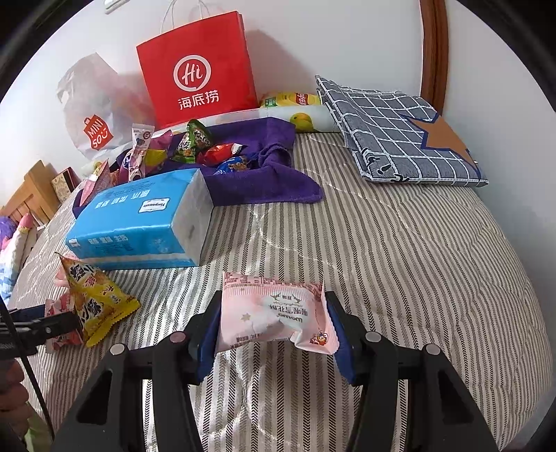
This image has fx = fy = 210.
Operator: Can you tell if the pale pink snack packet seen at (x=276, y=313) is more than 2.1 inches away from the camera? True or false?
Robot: true
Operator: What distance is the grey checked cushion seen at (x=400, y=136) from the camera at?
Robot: 10.6 inches
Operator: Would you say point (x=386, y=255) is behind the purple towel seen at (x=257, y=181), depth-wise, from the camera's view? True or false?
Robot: false
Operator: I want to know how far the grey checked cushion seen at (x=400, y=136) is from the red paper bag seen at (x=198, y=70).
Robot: 15.3 inches
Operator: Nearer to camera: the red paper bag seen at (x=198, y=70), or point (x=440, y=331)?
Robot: point (x=440, y=331)
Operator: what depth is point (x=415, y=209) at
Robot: 8.1 inches
